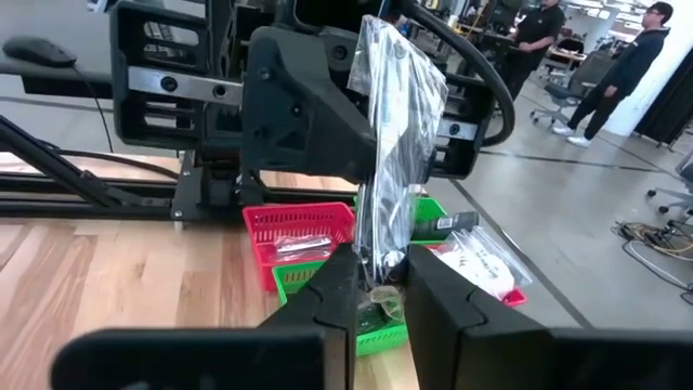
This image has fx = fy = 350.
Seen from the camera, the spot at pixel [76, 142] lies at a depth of 2.113 m.
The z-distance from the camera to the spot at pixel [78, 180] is 0.434 m.
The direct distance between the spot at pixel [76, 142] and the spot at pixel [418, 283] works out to 2.646 m.
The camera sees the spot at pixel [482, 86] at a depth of 0.188 m.
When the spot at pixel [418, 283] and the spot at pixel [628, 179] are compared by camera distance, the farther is the spot at pixel [628, 179].
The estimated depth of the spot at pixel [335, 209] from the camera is 0.531 m.
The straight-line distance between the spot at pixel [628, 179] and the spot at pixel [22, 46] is 5.236 m.
